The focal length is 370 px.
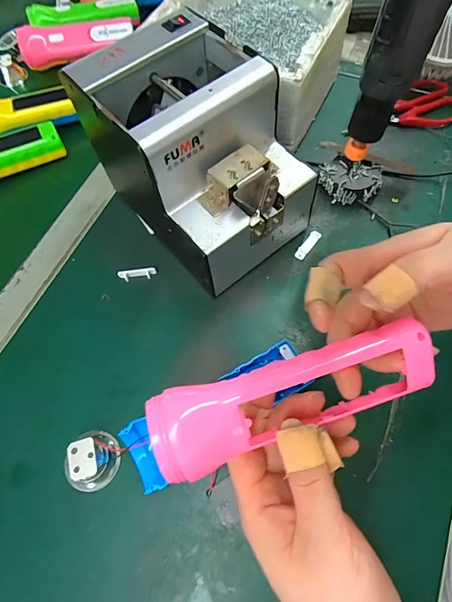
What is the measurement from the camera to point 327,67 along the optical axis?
42.5cm

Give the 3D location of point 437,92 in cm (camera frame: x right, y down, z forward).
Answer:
(25.4, -25.0, 43.8)

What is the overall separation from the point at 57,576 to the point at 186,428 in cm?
18.3

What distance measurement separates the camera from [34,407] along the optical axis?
0.32m

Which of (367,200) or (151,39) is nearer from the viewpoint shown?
(151,39)

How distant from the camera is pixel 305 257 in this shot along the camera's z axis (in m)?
0.37

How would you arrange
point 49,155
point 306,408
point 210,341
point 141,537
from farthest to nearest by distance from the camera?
point 49,155 > point 210,341 > point 141,537 > point 306,408

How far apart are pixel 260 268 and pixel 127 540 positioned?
25.2 cm

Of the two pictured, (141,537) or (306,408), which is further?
(141,537)

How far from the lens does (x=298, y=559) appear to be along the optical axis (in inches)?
6.96

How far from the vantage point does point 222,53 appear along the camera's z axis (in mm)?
300

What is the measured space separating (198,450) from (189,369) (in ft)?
0.46

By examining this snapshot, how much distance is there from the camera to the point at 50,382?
33.1 centimetres

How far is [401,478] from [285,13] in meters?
0.46

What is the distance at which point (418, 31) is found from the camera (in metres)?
0.20

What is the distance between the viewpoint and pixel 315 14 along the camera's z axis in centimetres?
40.6

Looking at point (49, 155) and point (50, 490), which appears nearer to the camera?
point (50, 490)

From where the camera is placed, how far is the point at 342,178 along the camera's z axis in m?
0.38

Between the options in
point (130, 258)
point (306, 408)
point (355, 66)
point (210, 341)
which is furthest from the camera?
point (355, 66)

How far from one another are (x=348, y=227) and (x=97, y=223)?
269 millimetres

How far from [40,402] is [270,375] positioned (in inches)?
8.98

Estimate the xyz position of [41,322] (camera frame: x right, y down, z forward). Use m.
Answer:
(-0.176, 0.020, 0.355)

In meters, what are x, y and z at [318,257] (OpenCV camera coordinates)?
(0.093, -0.044, 0.370)
